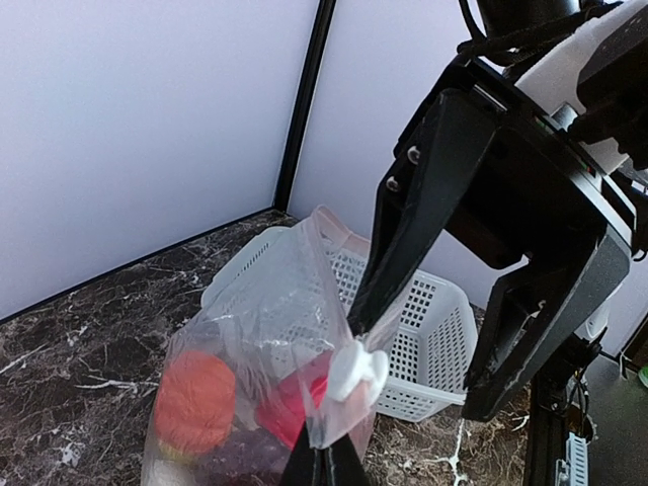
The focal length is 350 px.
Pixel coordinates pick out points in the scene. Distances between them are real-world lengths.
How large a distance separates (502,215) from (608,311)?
0.473 metres

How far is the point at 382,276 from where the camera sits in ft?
0.305

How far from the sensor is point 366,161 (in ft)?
2.722

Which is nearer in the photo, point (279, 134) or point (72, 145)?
point (72, 145)

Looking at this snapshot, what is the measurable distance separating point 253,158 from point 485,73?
2.431 ft

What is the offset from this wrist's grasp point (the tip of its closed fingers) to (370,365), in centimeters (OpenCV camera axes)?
(1.1, -2.5, -1.3)

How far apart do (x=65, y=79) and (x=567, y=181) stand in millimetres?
531

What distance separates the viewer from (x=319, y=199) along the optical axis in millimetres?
928

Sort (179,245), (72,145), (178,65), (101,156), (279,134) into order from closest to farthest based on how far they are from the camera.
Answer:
(72,145) < (101,156) < (178,65) < (179,245) < (279,134)

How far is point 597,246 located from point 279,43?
76.6 cm

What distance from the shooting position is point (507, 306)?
12.8 centimetres

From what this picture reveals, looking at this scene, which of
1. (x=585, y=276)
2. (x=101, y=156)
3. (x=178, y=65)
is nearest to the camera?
(x=585, y=276)

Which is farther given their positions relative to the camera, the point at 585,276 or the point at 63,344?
the point at 63,344

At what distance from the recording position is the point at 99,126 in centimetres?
43.0

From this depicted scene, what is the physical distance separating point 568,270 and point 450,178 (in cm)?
5.6

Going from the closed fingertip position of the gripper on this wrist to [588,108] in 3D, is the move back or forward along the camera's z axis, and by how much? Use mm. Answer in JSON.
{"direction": "back", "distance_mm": 20}

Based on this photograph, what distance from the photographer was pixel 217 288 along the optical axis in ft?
1.351

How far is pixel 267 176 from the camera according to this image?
2.894ft

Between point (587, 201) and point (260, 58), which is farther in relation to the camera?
point (260, 58)

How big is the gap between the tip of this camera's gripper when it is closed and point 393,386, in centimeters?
26.9

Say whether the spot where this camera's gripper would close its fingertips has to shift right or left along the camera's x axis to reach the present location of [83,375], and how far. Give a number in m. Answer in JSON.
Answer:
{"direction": "left", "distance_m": 0.291}

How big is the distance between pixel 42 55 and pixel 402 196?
1.559 feet

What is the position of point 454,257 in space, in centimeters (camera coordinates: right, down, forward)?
(32.9, 3.1, 78.1)

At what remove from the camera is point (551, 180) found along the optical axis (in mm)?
96

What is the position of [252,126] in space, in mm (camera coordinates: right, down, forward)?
(-140, -265, 740)

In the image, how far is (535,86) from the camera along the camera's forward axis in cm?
10.0

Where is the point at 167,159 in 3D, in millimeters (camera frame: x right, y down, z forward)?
(-266, -153, 576)
